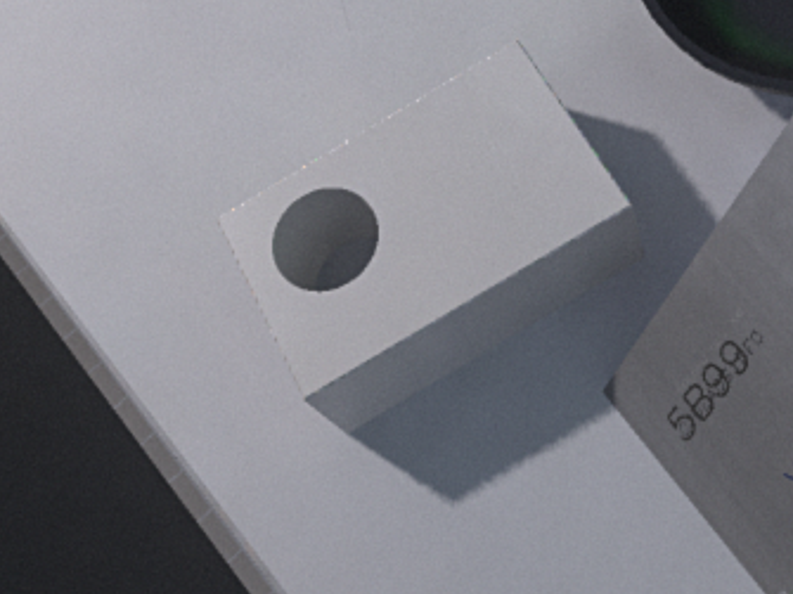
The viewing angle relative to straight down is 25 deg.
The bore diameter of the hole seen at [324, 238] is 1.1 inches.
